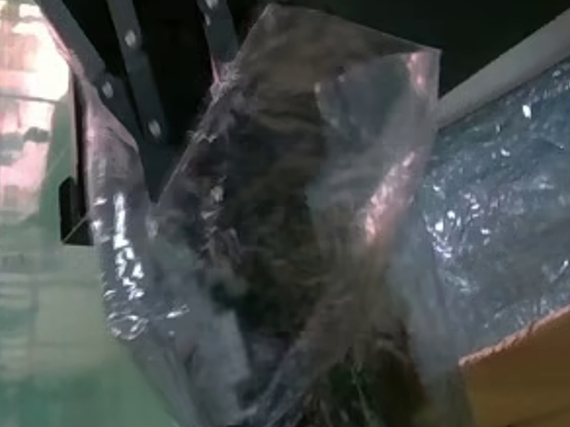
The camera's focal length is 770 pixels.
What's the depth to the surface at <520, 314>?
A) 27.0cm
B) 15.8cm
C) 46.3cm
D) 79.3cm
C

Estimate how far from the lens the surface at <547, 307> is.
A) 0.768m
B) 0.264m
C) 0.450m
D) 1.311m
C

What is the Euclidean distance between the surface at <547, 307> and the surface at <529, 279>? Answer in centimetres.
1.8cm.

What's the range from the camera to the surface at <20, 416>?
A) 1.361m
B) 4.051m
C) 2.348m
B

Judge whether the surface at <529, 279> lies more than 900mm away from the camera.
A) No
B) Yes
A

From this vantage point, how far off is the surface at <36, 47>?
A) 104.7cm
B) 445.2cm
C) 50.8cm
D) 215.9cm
B

